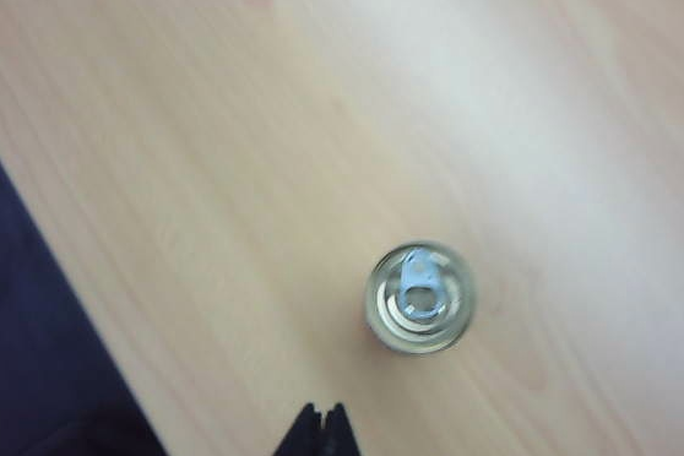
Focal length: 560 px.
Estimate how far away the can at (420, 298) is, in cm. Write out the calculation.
Real span: about 5.4 cm
Endpoints: (420, 242), (420, 353)
Apparent span = 353 - 242 = 111 px
Distance from the camera = focal length * real span / apparent span = 560 * 5.4 / 111 = 27.2 cm
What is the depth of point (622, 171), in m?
0.372
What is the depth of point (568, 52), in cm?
39.1
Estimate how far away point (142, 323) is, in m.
0.328
